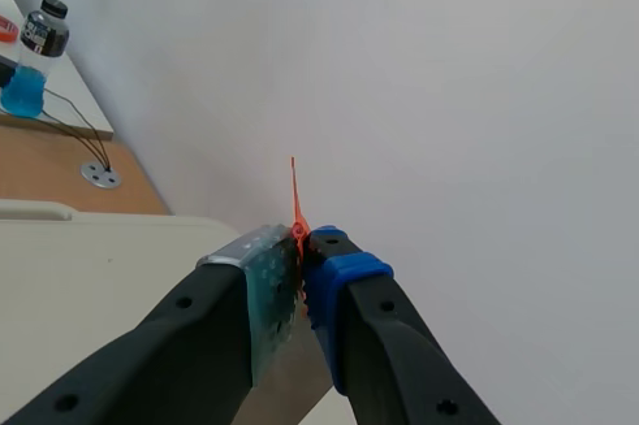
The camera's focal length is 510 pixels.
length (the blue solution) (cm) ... 9.3
